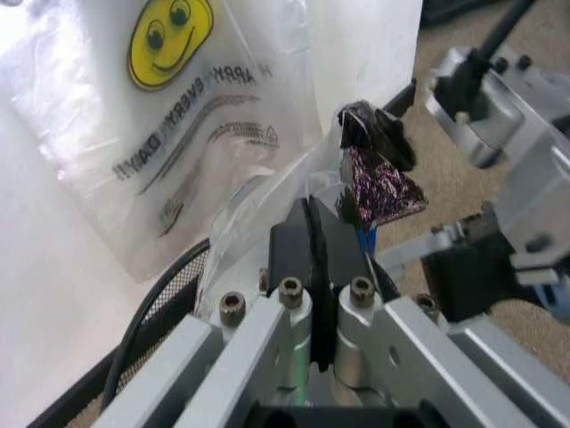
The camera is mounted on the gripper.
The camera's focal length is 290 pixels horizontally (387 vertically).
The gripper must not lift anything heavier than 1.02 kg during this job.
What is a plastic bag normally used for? It is used for holding and carrying things.
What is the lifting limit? The lifting limit is 1.02 kg.
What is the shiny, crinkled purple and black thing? A crumpled wrapper
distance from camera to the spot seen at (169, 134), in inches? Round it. 13 inches.
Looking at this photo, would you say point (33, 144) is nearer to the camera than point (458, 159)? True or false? True.
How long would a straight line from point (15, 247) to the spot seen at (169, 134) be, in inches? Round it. 8 inches.
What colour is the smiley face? Yellow
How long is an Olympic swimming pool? 50 metres
